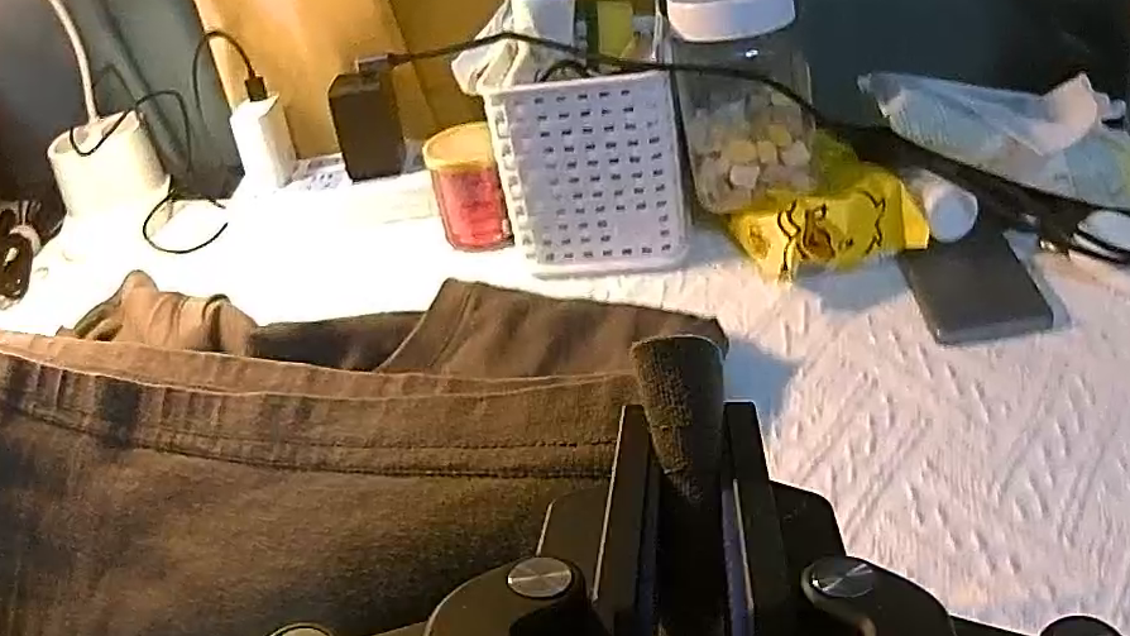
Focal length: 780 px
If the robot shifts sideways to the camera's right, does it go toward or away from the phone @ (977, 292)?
Toward.

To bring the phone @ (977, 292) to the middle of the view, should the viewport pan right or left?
Right.

